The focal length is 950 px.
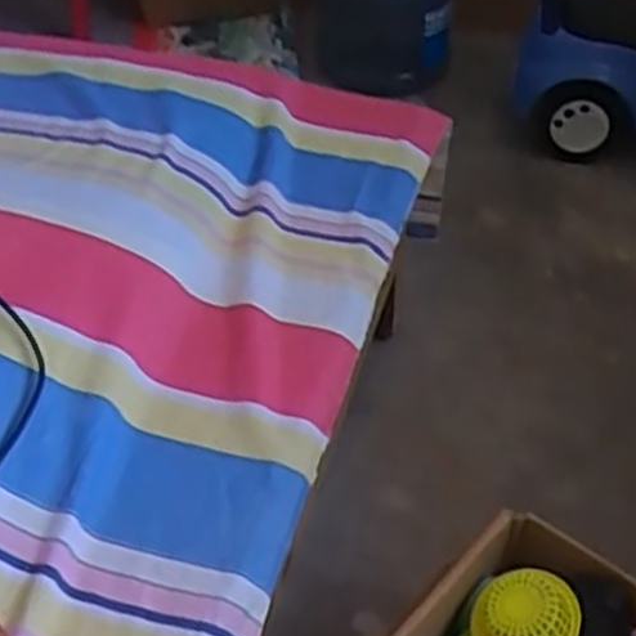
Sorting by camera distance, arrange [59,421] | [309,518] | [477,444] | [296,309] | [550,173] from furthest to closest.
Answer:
[550,173] → [477,444] → [309,518] → [296,309] → [59,421]

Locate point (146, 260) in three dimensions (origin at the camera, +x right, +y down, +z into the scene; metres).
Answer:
(-0.150, -0.051, 0.851)

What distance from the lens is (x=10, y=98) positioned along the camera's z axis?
1.041 meters

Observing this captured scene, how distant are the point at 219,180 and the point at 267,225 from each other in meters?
0.074

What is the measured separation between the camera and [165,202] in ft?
2.938

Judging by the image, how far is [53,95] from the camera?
1.034 meters

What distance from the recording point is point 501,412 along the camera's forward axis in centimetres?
121.6

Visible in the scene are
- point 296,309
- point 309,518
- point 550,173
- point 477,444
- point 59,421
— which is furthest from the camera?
point 550,173

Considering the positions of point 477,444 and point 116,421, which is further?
point 477,444

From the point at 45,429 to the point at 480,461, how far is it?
0.594 meters

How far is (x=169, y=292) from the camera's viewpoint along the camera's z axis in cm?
84.6

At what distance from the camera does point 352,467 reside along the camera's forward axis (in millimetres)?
1129

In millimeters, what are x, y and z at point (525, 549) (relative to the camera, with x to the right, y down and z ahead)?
(174, 193, 790)

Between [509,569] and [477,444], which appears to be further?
[477,444]

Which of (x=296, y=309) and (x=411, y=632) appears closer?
(x=411, y=632)

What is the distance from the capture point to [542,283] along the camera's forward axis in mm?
1356

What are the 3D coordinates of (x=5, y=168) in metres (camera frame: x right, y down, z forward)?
(-0.288, -0.139, 0.905)

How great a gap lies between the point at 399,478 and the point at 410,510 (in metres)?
0.045

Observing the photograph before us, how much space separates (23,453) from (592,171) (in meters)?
1.103

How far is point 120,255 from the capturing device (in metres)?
0.848

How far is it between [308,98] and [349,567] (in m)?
0.530

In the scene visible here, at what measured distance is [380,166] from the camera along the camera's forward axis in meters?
1.006

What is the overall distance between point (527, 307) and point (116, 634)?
857 mm
